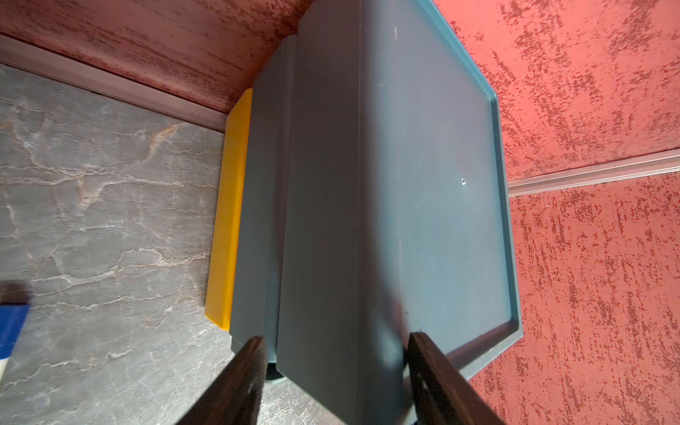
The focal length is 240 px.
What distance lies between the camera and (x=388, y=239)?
90 mm

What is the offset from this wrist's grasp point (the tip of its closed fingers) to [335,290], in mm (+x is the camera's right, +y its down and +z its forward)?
(-1, -20, 2)

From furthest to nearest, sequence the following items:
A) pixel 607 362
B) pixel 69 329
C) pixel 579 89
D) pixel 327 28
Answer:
pixel 607 362
pixel 579 89
pixel 69 329
pixel 327 28

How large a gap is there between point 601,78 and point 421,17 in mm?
251

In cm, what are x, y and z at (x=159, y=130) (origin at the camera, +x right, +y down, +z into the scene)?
(-17.6, -7.4, 23.5)

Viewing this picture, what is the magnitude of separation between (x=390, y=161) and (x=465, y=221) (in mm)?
83

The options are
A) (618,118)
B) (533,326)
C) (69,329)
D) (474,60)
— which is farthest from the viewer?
(533,326)

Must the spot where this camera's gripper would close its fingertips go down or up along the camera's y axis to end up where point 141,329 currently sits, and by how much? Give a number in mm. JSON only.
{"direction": "down", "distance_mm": 48}

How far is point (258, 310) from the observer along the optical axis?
0.485 ft

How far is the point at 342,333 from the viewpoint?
0.299ft

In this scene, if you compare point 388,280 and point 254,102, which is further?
point 254,102

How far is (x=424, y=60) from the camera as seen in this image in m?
0.14

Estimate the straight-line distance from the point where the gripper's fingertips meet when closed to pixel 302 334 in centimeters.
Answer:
2.2

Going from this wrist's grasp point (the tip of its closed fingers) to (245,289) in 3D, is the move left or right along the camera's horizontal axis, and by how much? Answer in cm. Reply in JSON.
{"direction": "left", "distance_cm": 6.5}

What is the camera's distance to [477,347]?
0.14 m

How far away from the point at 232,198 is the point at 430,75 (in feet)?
0.58

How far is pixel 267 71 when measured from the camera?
194 mm

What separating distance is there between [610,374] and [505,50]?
663 mm

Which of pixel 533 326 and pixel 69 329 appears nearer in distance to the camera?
pixel 69 329

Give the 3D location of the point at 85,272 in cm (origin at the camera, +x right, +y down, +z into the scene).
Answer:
(-20.2, 4.7, 19.1)

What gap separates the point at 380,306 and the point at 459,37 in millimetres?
219

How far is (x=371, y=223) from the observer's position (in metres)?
0.09

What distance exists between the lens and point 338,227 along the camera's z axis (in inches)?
4.02

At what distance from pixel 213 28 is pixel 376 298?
0.23 m

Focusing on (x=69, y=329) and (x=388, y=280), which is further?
(x=69, y=329)

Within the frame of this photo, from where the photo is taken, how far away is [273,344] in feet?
0.43

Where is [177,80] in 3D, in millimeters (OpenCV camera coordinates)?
(-165, -126, 246)
